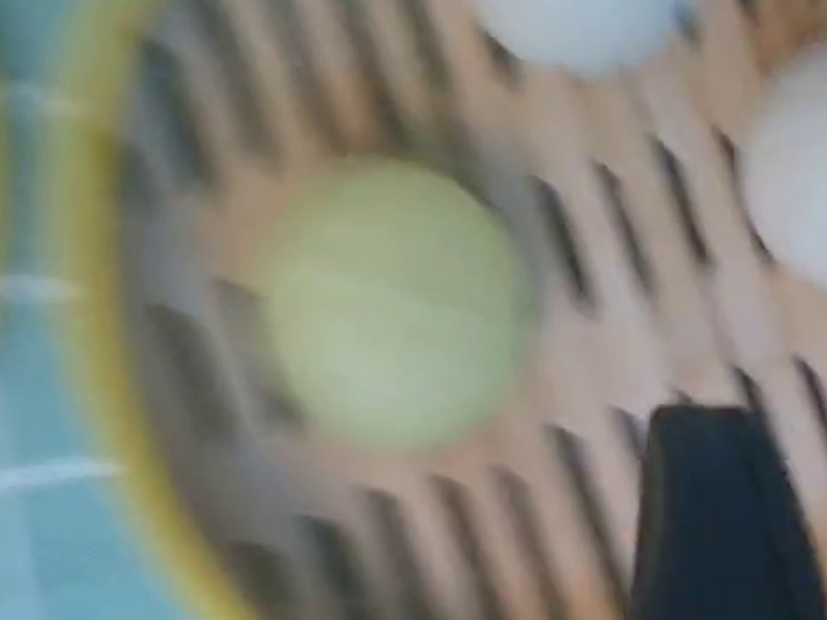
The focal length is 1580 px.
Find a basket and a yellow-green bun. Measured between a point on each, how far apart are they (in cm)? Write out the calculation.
Basket: at (408, 580), depth ≈ 32.4 cm
Yellow-green bun: at (392, 278), depth ≈ 29.9 cm
Gap in the image plane ≈ 6.4 cm
Depth gap = 32.4 − 29.9 = 2.5 cm
Distance = √(gap in the image plane² + depth gap²) = √(6.4² + 2.5²) = 6.9 cm
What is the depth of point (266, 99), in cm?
32.6
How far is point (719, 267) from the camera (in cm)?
33.2
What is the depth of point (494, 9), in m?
0.308
